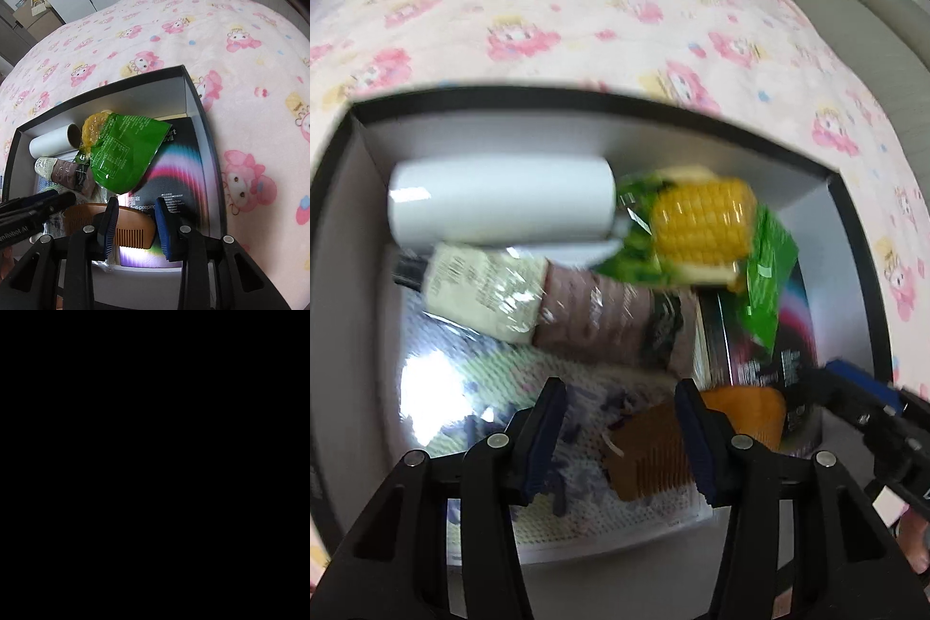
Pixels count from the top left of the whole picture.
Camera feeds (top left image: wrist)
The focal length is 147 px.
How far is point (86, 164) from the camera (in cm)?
18.6
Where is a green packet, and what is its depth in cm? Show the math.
Location: (124, 152)
Opposite edges: (101, 186), (144, 116)
Apparent size = sqrt((144 - 101)^2 + (186 - 116)^2) = 82 px
Actual size: about 9.1 cm
Distance = focal length * actual size / apparent size = 147 * 9.1 / 82 = 16.3 cm
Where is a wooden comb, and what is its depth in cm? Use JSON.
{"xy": [131, 229], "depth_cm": 14.7}
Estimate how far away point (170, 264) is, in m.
0.13
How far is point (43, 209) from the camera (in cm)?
11.6
